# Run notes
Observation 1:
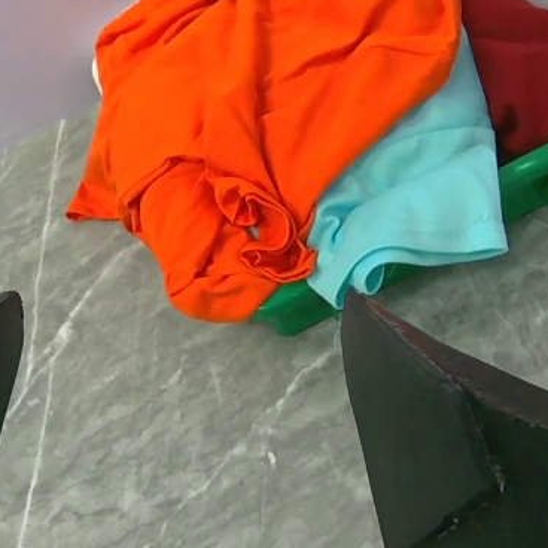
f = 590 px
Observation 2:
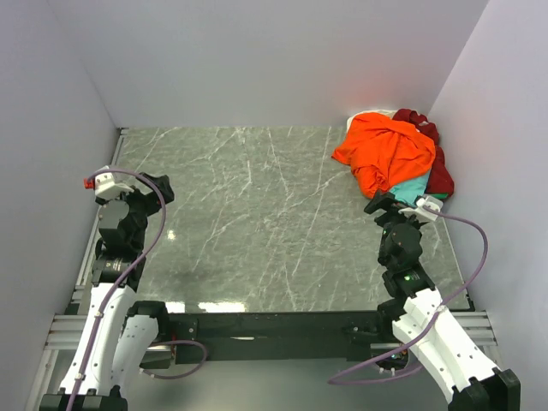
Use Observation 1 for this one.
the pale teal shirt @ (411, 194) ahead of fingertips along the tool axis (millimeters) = 134
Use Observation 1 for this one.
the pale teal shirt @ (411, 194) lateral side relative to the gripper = right
